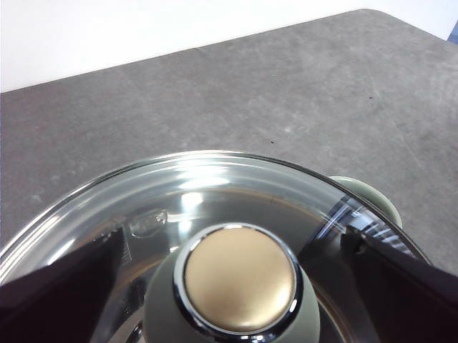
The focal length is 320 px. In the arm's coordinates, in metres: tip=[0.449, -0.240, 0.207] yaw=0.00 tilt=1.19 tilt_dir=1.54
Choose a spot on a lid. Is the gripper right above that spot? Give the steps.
Lid: pixel (162, 199)
Going straight down, the gripper lands at: (234, 237)
Gap right in the image ≈ -0.042 m
Gap up in the image ≈ 0.061 m
Image right, in the arm's axes = (cos(yaw), sin(yaw)) = (cos(0.00), sin(0.00)) = (1.000, 0.000)
Image up, in the arm's axes = (-sin(yaw), cos(yaw)) = (0.000, 1.000)
Move = gap right · image right + gap up · image up = -0.042 · (1.000, 0.000) + 0.061 · (0.000, 1.000) = (-0.042, 0.061) m
Goal = tip + move = (0.449, -0.240) + (-0.042, 0.061) = (0.407, -0.179) m
Distance to move = √((-0.042)² + 0.061²) = 0.074 m
Lined up (within 0.02 m)? 0.074 ≥ 0.02, so no
